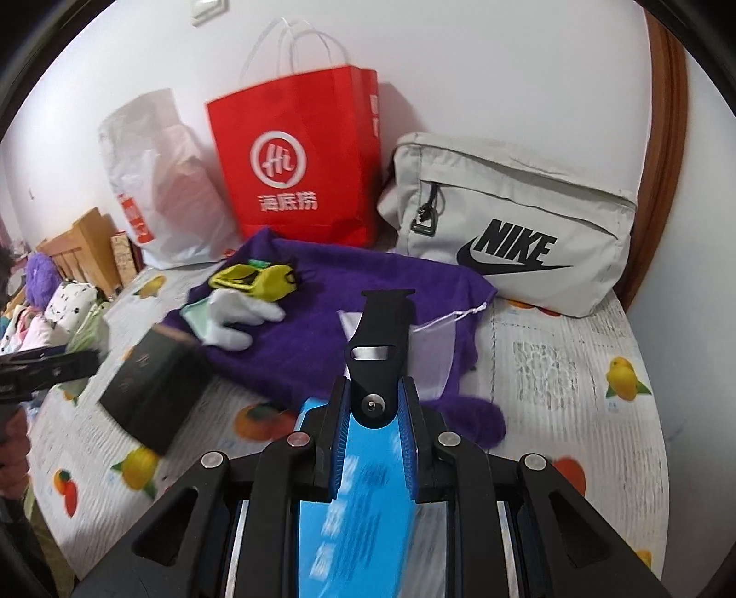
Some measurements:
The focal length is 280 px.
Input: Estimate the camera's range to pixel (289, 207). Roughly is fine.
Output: 15 in
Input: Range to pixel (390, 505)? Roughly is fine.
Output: 5 in
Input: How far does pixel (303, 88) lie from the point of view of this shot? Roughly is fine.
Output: 10 in
